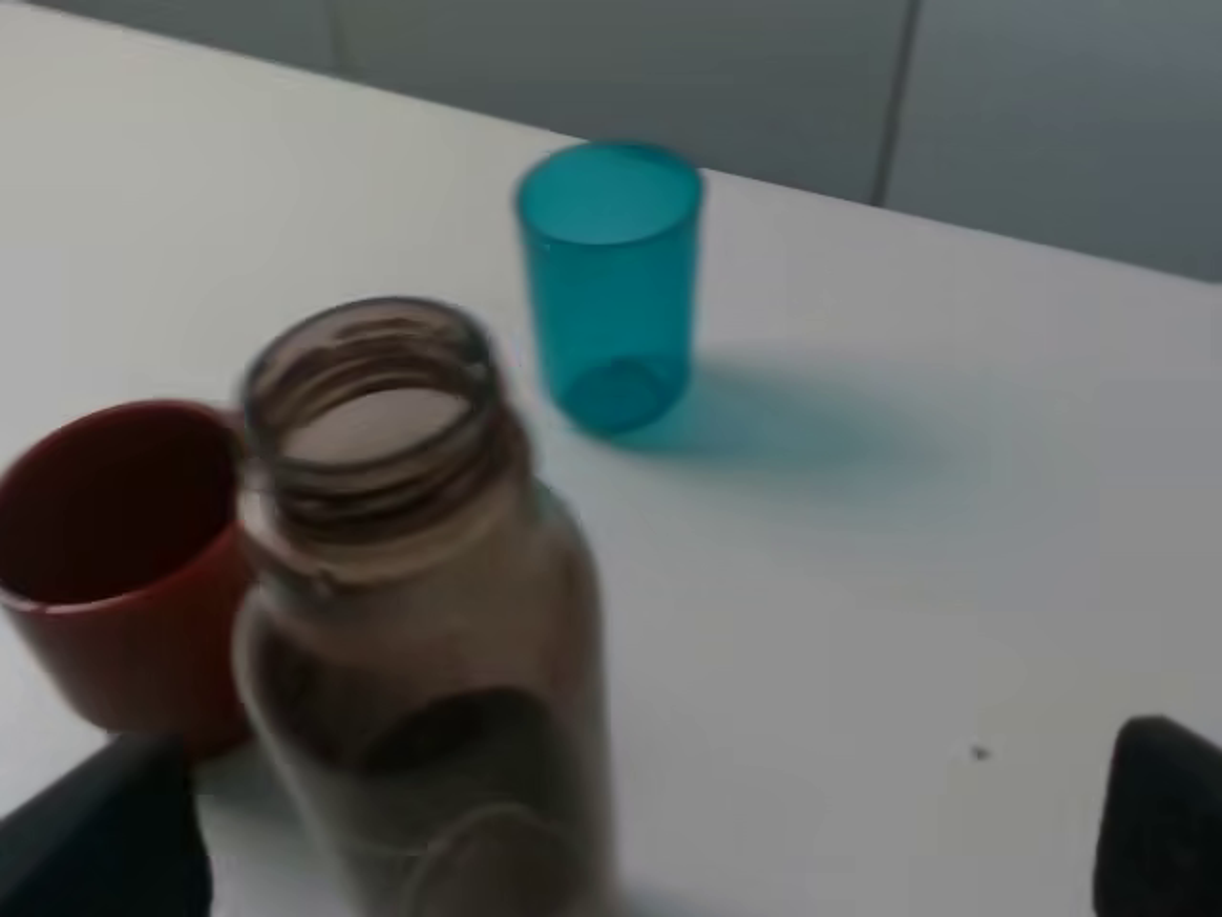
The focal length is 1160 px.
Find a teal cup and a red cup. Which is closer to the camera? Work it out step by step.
Teal cup: pixel (611, 285), depth ≈ 40.5 cm
Red cup: pixel (113, 562), depth ≈ 36.3 cm
Comparison: 36.3 < 40.5
Closer: red cup
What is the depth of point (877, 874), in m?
0.333
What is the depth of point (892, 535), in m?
0.414
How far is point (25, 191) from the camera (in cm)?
57.9
